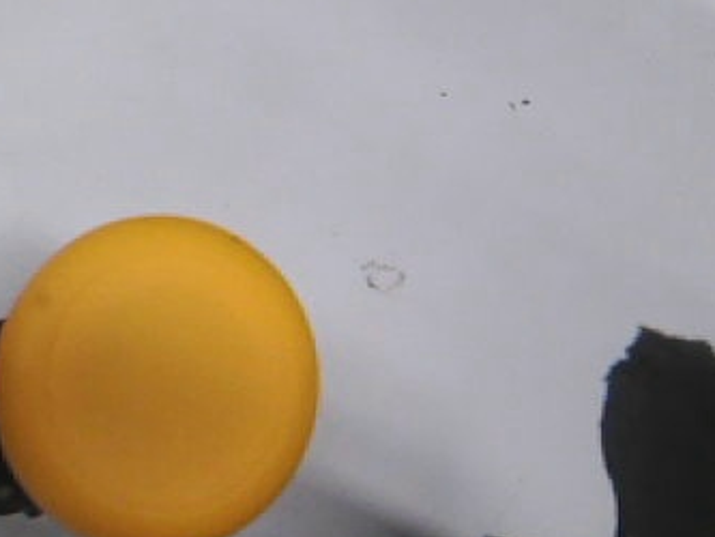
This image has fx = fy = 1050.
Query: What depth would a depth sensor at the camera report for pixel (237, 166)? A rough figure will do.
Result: Roughly 8 in from the viewpoint.
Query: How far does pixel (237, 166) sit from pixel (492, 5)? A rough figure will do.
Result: The distance is about 3 in.
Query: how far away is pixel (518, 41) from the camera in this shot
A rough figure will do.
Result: The depth is 9 in.
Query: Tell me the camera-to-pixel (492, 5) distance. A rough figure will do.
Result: Somewhere near 9 in.
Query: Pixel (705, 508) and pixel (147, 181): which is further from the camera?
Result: Pixel (147, 181), it's more distant.
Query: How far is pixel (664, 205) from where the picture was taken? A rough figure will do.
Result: About 10 in from the camera.
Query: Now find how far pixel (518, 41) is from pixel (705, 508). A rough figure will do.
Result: About 6 in, straight-line.
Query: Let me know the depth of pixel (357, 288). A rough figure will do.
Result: Pixel (357, 288) sits about 8 in away.
